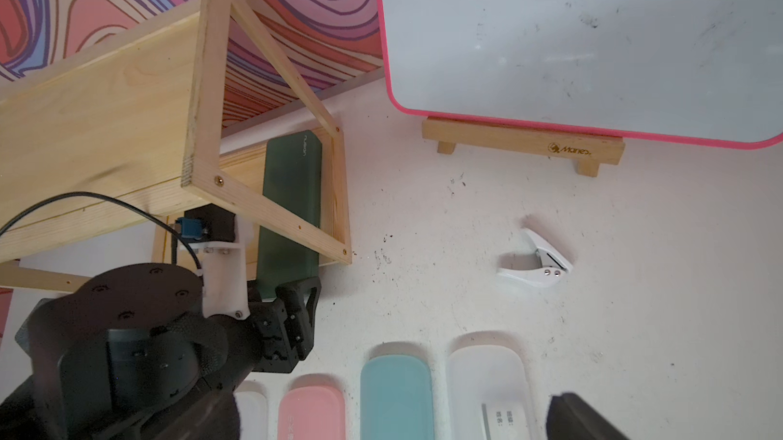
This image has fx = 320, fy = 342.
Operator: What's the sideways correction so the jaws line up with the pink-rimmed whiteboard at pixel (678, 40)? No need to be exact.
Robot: My estimate is 0.21 m right.
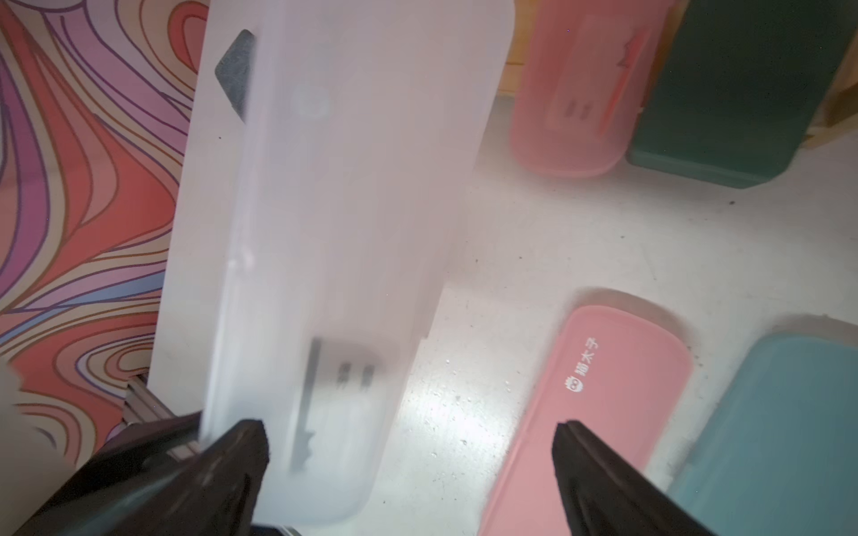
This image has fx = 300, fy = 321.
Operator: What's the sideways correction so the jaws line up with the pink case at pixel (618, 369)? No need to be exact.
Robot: My estimate is 0.14 m right.
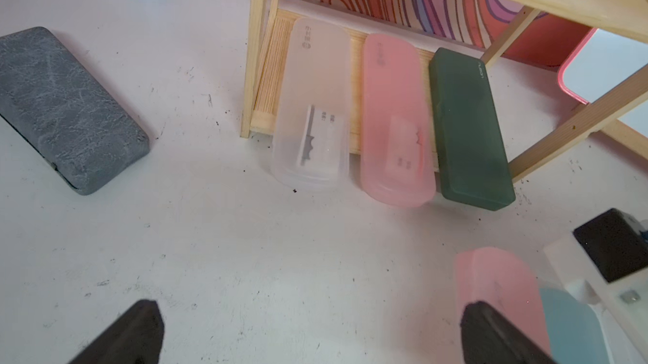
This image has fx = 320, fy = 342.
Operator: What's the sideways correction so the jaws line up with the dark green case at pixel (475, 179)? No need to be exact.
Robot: My estimate is 0.16 m right.
